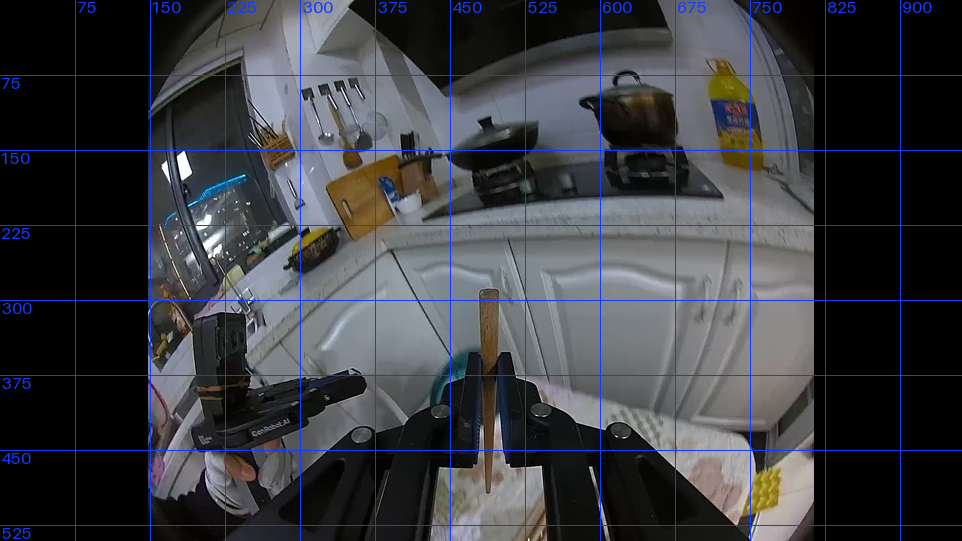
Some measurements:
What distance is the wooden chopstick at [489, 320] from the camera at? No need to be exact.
~0.12 m

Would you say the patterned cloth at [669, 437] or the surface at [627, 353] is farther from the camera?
the surface at [627, 353]

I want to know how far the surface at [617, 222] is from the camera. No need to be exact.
~0.36 m

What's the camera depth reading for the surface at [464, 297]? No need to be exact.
~0.75 m

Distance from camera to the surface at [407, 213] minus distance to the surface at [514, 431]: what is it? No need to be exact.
~0.91 m

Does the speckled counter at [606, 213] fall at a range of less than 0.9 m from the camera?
yes

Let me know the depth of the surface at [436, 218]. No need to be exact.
~0.69 m

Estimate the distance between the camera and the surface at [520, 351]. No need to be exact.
~0.77 m

